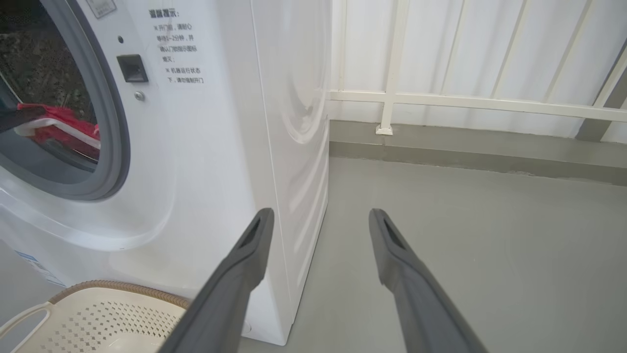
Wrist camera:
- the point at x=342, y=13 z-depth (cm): 95.5
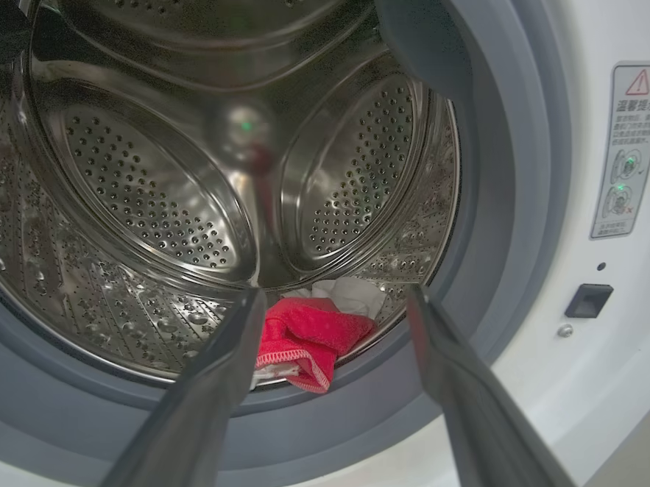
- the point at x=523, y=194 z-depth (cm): 15.6
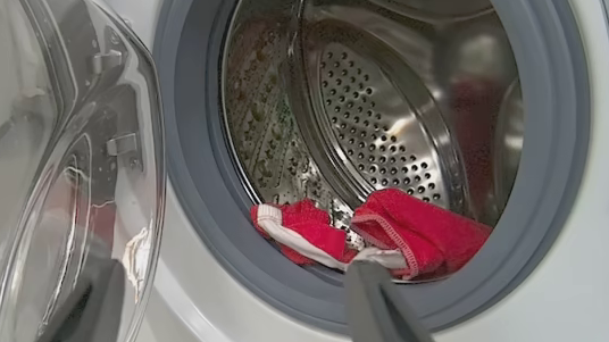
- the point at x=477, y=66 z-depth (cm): 70.7
